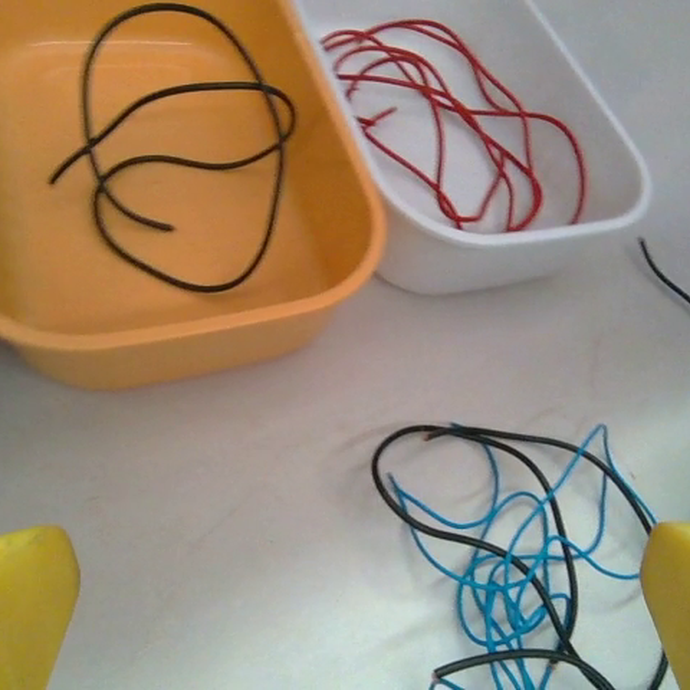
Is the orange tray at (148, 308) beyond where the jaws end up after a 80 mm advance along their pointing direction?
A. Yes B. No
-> A
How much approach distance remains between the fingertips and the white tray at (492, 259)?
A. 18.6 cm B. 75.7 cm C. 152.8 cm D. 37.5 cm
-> A
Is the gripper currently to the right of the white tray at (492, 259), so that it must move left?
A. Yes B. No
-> B
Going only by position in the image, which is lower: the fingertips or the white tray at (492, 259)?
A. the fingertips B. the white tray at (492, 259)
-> A
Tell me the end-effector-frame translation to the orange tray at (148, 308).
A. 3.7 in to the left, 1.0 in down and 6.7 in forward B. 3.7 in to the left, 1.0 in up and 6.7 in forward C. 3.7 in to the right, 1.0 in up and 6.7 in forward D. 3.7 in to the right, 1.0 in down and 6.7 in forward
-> A
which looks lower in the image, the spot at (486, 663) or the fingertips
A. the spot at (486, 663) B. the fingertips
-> A
